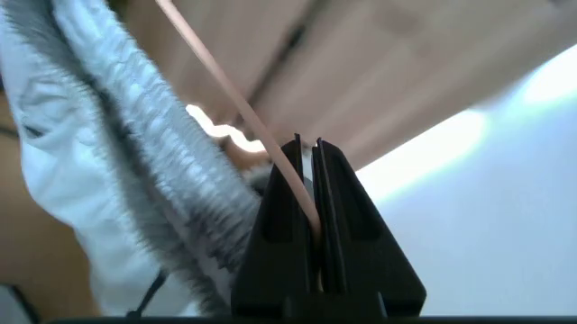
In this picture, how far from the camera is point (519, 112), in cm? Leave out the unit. 84.6
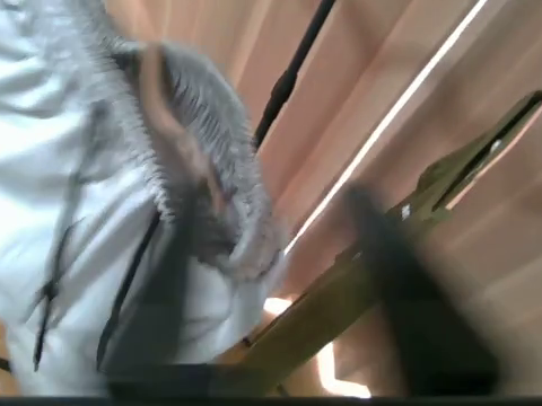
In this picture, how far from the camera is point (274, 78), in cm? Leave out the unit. 88.5
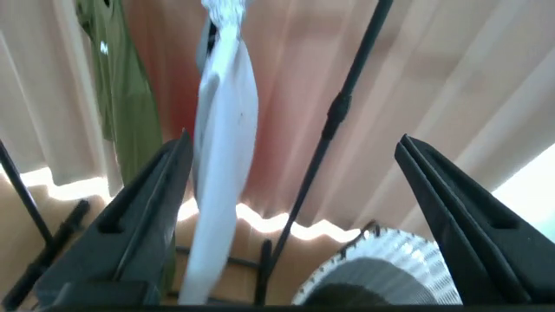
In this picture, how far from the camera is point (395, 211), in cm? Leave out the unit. 113.6
